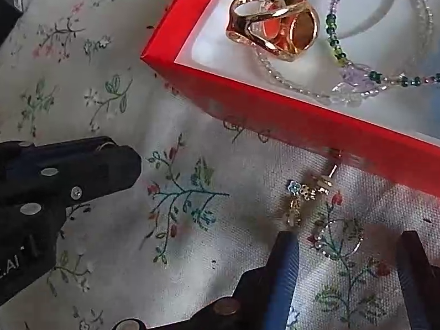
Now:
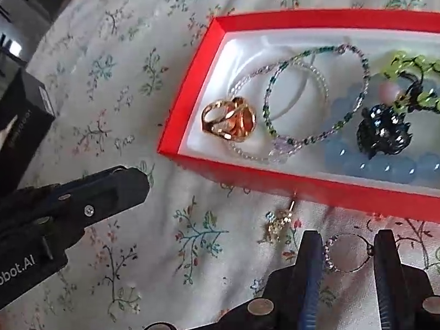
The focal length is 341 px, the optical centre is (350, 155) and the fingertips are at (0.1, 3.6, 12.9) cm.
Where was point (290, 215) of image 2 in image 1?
[328, 185]
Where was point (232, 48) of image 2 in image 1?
out of view
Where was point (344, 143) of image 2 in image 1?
out of view
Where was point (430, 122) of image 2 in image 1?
out of view
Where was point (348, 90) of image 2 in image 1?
out of view
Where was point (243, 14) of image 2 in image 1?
out of view
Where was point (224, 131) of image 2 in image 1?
[263, 37]
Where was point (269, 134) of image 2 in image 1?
[334, 59]
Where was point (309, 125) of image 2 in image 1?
[399, 58]
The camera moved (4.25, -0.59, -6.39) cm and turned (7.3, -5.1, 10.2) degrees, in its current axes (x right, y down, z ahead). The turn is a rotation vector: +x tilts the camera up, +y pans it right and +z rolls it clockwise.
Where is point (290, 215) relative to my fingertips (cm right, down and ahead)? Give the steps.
Same point in image 1: (328, 185)
Lens distortion: small
Without the rotation = (328, 185) rotated by (-7.3, 5.1, -10.2) degrees = (368, 230)
Disparity in x = 368 - 290 = 78 px
Pixels from centre = 368 - 350 = 18 px
Depth = (focal length * move right - pixels from centre * move ahead) / disparity = (341 * 4.25 - 18 * (-6.39)) / 78 = (1449.25 - (-115.02)) / 78 = 1564.27 / 78 = 20.1 cm
Right of the camera = (x - centre x) * depth / focal length = (290 - 350) * 20.1 / 341 = -3.5 cm
Down from the camera = (y - centre y) * depth / focal length = (215 - 155) * 20.1 / 341 = 3.5 cm
From the fingertips = (right, down, depth) - fingertips = (-3.5, 3.5, 20.1) - (0.1, 3.6, 12.9) = (-3.6, -0.1, 7.2) cm
Between the fingers? no
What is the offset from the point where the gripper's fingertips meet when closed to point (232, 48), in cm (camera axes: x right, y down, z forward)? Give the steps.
Same point in image 1: out of view, so can't triangulate
Depth: about 19.8 cm
Right of the camera: about -7.4 cm
Down from the camera: about -6.7 cm
From the fingertips = (right, down, depth) - fingertips = (-7.4, -6.7, 19.8) - (0.1, 3.6, 12.9) = (-7.5, -10.3, 6.9) cm
Between the fingers? no
